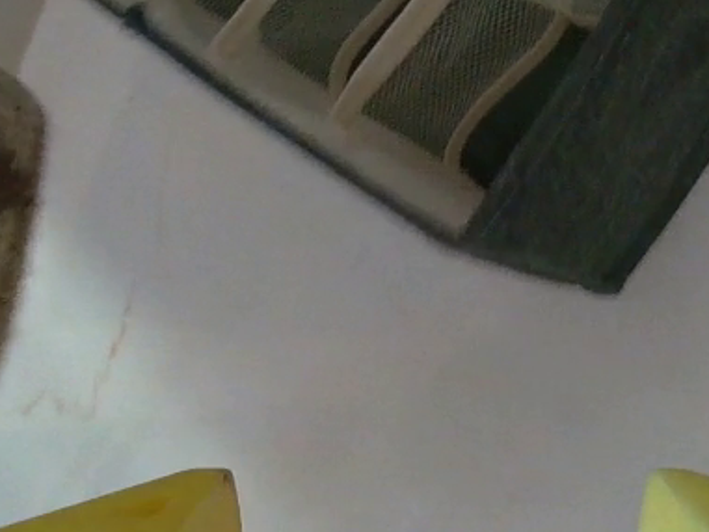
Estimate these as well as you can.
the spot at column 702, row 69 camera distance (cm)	18.1
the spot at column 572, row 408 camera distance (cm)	24.4
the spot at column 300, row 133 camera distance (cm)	19.5
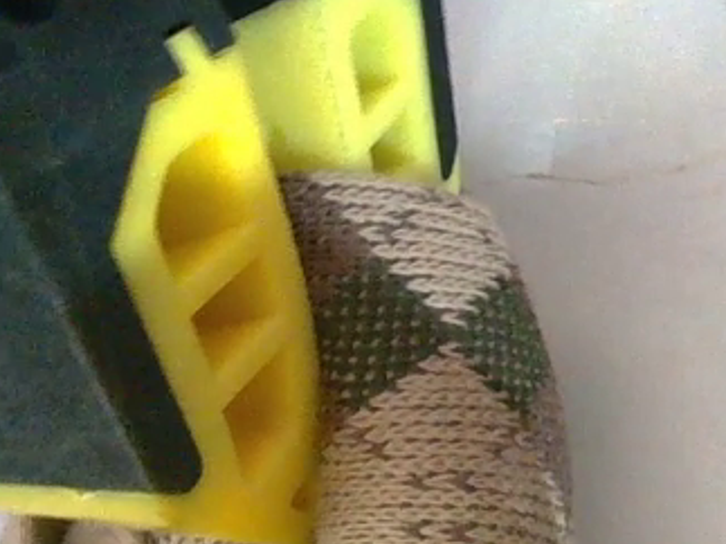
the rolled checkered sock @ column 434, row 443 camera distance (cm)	8.4
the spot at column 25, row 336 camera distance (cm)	6.4
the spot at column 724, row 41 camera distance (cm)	12.7
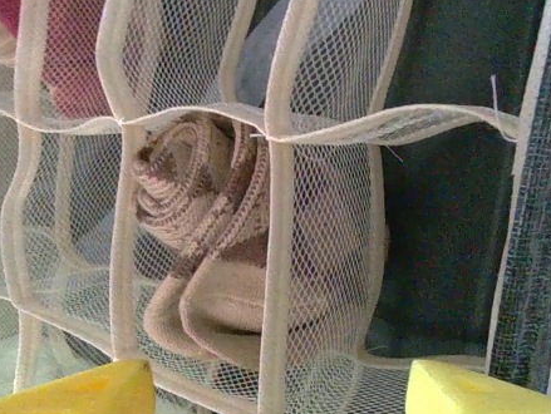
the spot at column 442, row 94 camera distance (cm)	17.8
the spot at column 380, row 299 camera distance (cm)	20.0
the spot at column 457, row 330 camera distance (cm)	18.4
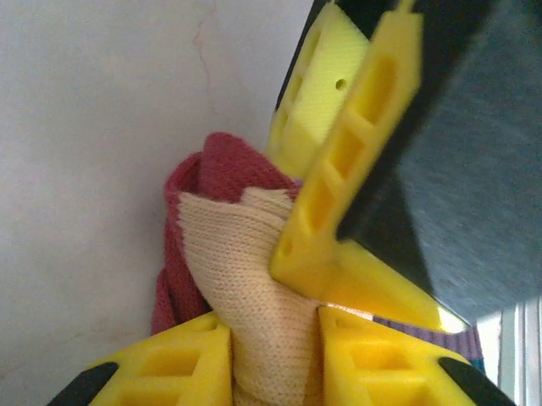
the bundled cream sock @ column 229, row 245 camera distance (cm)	7.6
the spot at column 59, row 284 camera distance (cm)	8.6
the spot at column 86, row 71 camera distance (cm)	10.0
